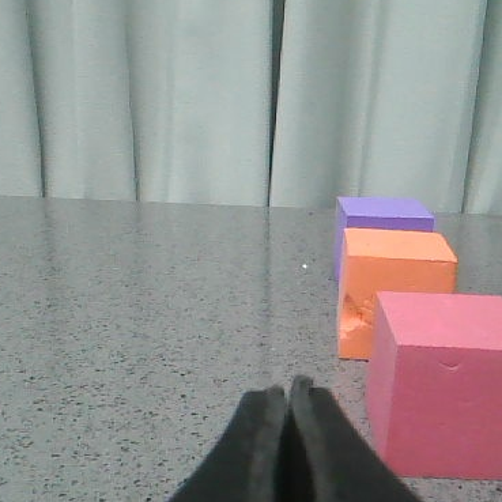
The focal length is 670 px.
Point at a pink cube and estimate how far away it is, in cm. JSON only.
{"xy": [457, 363], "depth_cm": 26.0}
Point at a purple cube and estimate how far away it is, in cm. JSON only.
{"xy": [355, 212], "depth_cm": 46.1}
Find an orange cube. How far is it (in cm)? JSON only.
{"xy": [382, 260], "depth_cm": 35.9}
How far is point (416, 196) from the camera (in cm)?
72.6
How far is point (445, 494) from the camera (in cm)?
26.9
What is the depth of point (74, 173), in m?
0.721
